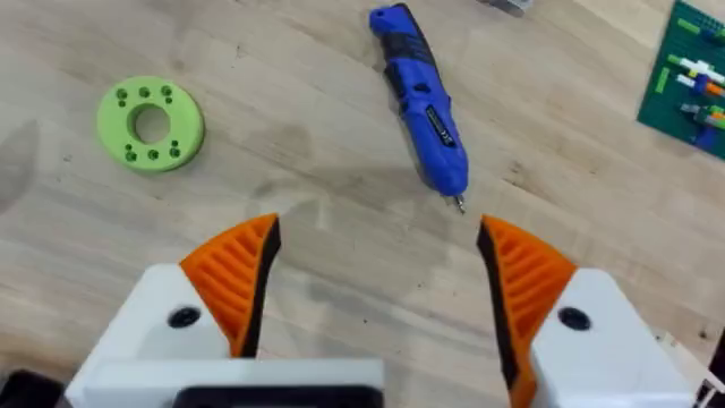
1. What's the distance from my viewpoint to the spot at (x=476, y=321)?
Around 49.6cm
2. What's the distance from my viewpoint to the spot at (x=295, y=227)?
Around 44.2cm
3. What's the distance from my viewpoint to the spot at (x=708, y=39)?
Around 54.6cm
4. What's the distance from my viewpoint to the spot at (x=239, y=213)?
Around 42.9cm
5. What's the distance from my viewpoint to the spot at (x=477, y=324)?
Around 49.7cm
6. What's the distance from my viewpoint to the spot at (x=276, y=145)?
Around 43.3cm
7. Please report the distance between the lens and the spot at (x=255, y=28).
Around 42.2cm
